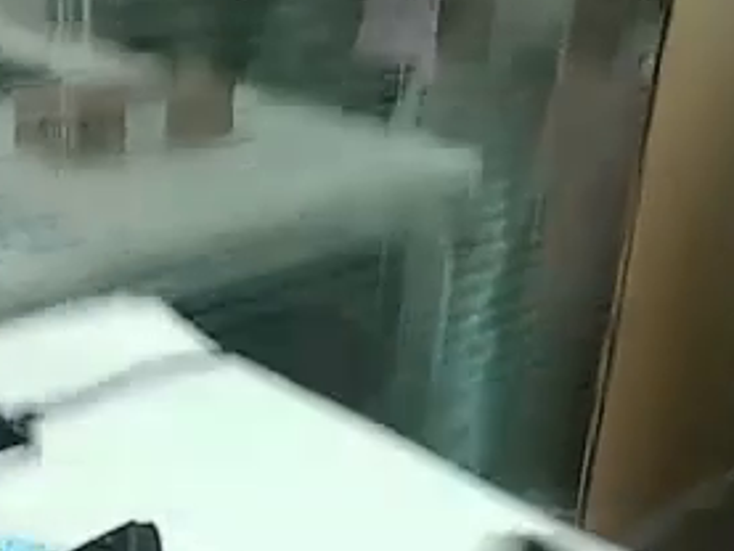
Measured from the camera, pixel [17, 298] is 822 millimeters away.
In camera coordinates, pixel [30, 83] has a depth of 790 millimeters.
As the crow flies, pixel [30, 83] to pixel [213, 435] is 334 millimeters.
The distance from pixel [102, 401] to pixel [287, 515] is 132 millimeters.
The estimated depth of pixel [213, 435] from the camera is 573 millimeters.
